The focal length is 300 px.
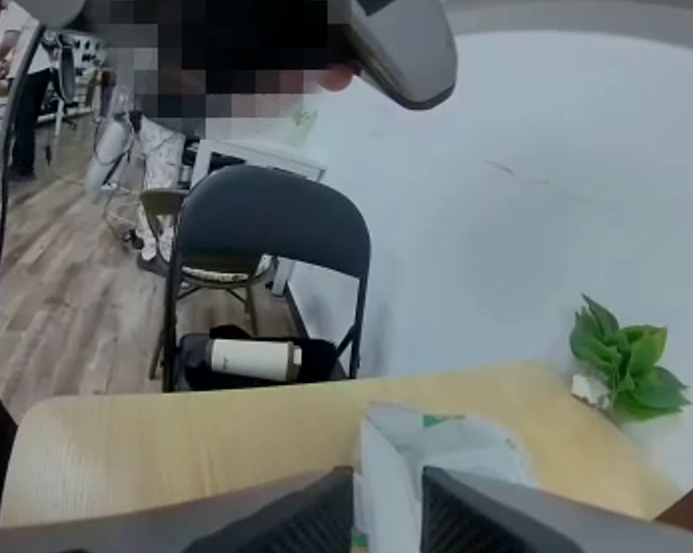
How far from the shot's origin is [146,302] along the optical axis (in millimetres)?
1347

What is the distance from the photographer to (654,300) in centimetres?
30.6

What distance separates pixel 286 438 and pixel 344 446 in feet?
0.134

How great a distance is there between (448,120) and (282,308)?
1.256 meters

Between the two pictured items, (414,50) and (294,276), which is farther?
(294,276)

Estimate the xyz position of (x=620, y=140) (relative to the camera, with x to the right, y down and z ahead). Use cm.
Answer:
(44.2, -24.8, 37.4)

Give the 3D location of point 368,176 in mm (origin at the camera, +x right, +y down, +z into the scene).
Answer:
(76, -369, 1106)

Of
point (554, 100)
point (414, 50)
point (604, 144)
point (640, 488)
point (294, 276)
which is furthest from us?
point (294, 276)

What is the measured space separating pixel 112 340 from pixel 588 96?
1.645m

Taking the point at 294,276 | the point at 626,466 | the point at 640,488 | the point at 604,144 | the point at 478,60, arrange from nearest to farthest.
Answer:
the point at 640,488
the point at 626,466
the point at 604,144
the point at 478,60
the point at 294,276

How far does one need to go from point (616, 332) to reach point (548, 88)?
1.664ft

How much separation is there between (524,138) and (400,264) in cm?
45.7

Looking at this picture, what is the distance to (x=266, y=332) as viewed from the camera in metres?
1.457

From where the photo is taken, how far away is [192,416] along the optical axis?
0.176 meters

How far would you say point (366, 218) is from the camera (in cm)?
107.2

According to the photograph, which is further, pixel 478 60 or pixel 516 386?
pixel 478 60

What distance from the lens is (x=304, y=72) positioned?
11.3cm

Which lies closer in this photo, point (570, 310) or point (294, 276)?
point (570, 310)

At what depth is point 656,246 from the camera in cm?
31.4

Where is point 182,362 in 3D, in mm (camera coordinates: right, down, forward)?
(-359, 175, 607)

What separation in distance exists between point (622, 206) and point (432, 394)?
17.05 inches

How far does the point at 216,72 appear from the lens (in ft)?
0.369

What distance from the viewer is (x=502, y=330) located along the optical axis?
1.755 ft
